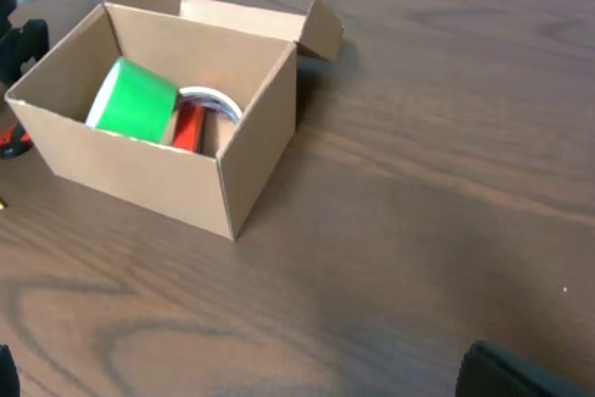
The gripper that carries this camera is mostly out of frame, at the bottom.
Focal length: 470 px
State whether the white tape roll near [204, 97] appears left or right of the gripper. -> left
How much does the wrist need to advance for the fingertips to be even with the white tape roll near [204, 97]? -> 33.8 cm
